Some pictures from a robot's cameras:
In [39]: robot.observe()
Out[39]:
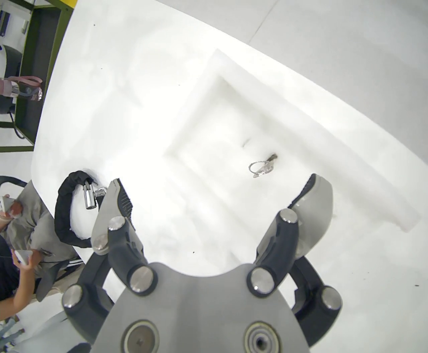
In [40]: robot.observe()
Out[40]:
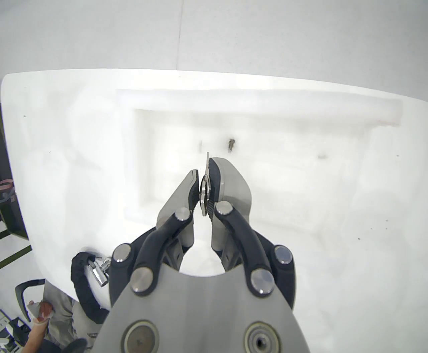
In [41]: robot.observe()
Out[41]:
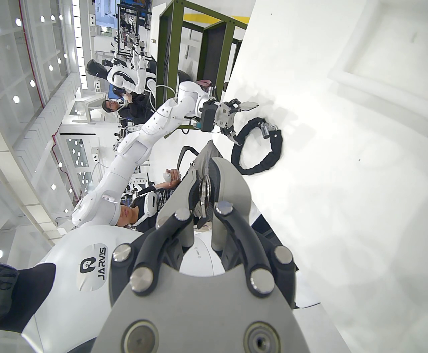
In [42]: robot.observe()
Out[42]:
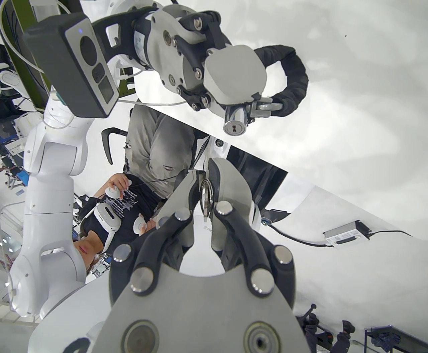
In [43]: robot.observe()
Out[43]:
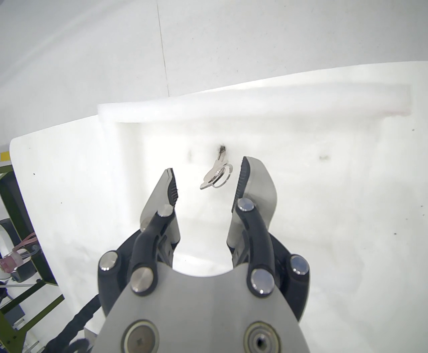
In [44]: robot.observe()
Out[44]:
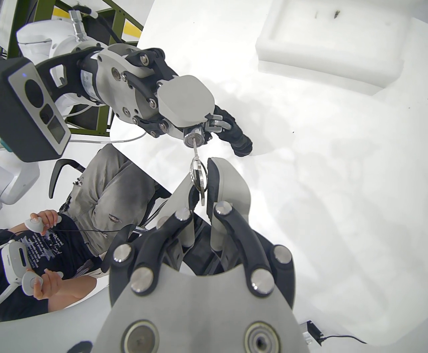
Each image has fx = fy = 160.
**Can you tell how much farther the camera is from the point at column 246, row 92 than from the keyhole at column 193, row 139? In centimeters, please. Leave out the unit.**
22.7

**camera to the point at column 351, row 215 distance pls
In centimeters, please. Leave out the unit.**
30.3

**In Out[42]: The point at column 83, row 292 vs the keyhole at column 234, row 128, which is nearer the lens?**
keyhole at column 234, row 128

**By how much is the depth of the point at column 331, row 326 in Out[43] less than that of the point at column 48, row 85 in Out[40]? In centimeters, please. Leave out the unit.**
6.2

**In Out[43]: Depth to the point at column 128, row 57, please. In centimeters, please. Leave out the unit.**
80.7

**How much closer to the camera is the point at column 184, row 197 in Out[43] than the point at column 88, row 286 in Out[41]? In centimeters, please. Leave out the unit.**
9.9

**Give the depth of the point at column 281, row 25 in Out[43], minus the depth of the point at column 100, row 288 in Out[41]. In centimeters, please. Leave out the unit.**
29.3

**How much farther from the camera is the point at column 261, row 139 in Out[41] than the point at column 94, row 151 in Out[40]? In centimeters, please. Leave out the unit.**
26.8

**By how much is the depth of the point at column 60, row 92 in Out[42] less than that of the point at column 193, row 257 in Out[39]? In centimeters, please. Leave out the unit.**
15.6

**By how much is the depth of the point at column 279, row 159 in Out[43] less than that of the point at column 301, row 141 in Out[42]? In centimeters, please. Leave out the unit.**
23.1

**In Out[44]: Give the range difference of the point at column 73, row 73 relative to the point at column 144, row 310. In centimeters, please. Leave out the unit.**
10.8

